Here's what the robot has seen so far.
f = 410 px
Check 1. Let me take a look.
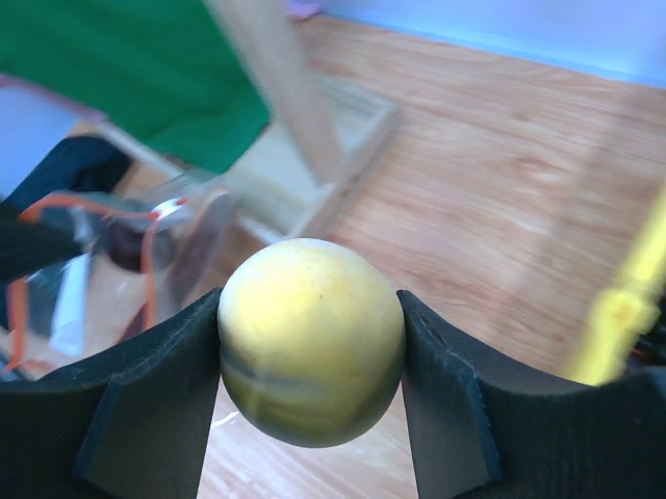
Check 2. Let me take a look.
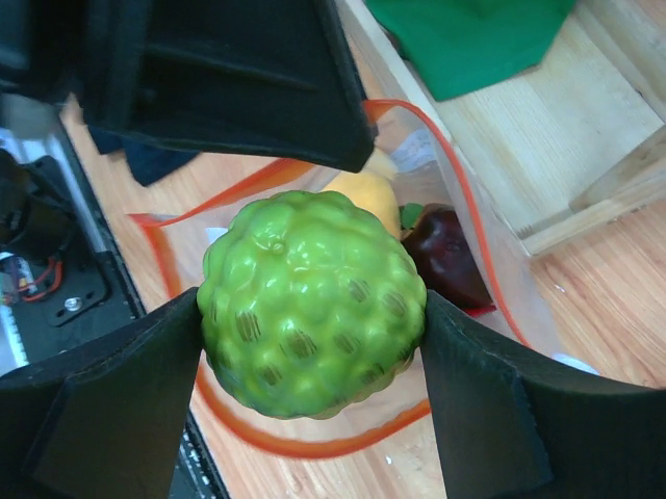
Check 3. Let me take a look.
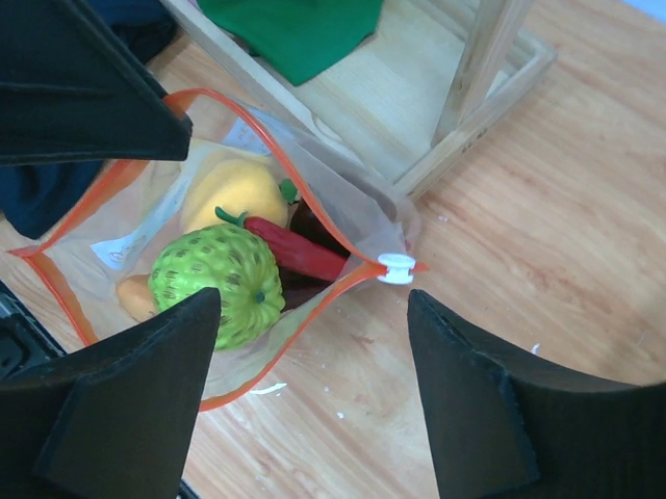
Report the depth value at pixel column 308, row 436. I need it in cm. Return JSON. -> {"value_cm": 37.1}
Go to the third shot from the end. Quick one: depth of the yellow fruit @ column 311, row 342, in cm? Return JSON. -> {"value_cm": 10.9}
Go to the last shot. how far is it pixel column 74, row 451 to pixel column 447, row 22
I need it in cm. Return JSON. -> {"value_cm": 52.8}
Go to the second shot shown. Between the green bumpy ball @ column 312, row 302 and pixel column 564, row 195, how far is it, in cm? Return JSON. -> {"value_cm": 36.8}
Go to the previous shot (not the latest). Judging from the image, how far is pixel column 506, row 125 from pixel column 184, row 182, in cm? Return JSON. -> {"value_cm": 35.0}
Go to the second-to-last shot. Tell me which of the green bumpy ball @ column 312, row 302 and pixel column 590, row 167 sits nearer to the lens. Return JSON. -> {"value": "green bumpy ball @ column 312, row 302"}
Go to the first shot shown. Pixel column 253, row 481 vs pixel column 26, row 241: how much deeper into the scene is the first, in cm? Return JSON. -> {"value_cm": 14.8}
